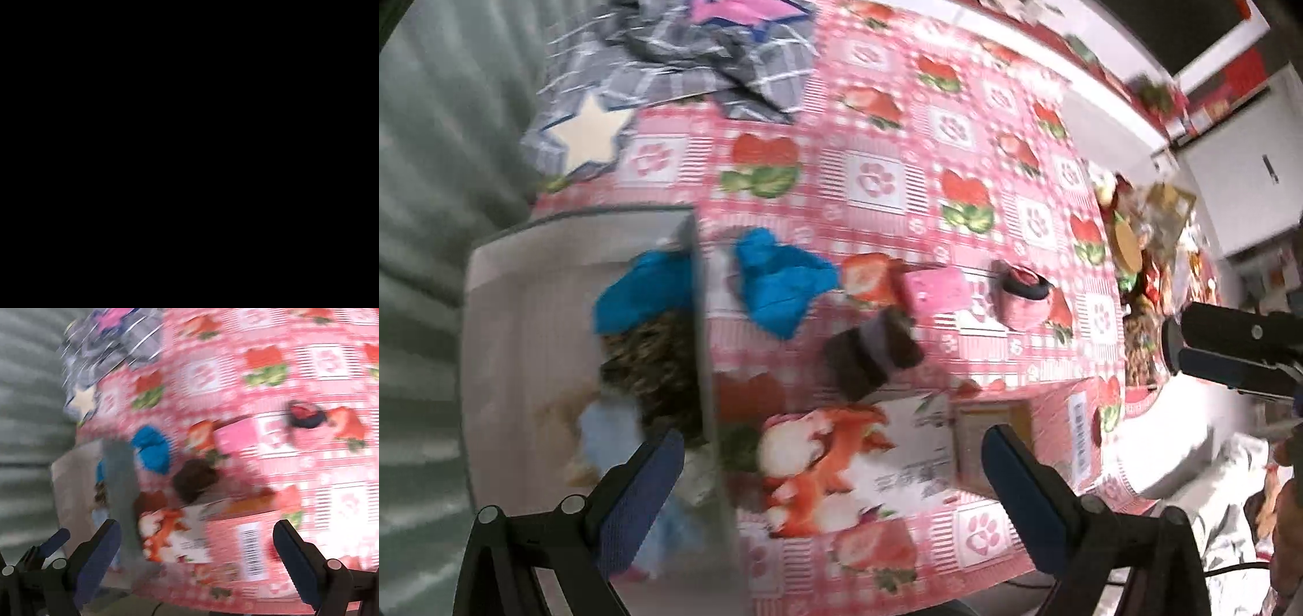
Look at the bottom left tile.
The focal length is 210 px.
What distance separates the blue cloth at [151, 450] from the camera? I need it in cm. about 34.4 cm
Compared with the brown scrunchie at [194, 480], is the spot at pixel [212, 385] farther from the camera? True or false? true
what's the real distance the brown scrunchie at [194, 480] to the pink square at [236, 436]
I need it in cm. about 9.7 cm
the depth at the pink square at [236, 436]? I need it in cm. about 31.9 cm
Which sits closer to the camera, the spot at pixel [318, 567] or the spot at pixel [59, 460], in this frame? the spot at pixel [318, 567]
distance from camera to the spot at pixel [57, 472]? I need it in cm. about 42.1 cm
